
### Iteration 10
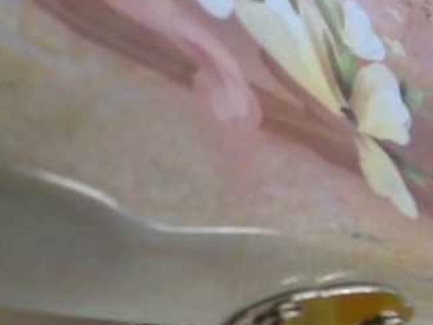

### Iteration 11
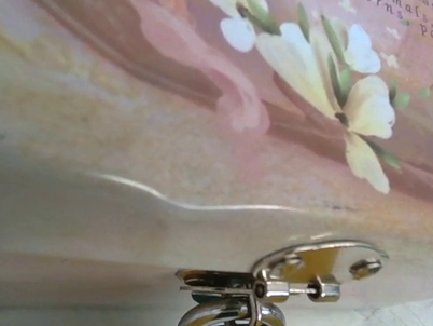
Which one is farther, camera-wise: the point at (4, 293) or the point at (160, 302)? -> the point at (160, 302)
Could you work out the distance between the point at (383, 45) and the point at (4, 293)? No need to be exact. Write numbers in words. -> nine centimetres
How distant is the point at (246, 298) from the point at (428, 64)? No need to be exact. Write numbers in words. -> six centimetres
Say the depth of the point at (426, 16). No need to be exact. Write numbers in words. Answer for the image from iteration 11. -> nine centimetres
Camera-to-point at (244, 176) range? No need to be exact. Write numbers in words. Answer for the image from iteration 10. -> six centimetres
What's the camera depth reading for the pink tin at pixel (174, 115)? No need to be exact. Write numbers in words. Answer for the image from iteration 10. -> six centimetres
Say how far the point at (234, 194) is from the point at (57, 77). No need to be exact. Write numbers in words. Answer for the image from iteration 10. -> two centimetres
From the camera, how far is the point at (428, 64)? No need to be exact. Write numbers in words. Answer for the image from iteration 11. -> eight centimetres
